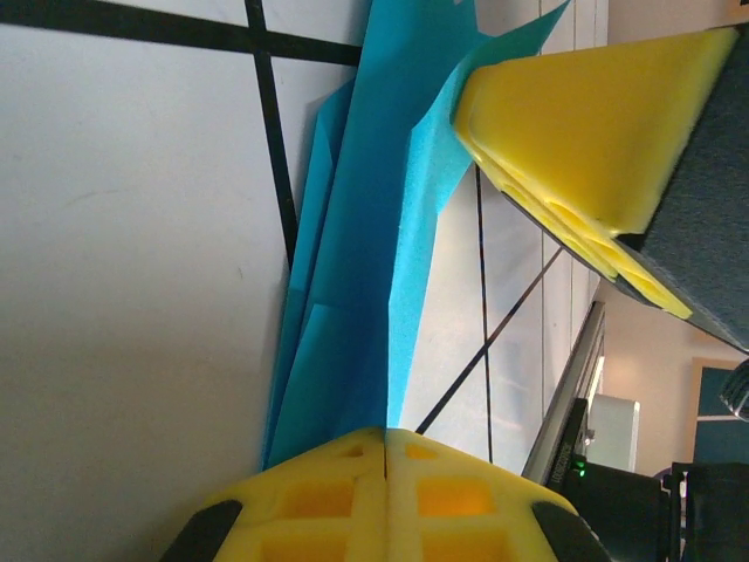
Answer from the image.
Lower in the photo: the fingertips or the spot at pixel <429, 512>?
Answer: the spot at pixel <429, 512>
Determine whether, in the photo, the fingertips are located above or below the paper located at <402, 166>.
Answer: below
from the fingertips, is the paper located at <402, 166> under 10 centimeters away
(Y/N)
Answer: Y
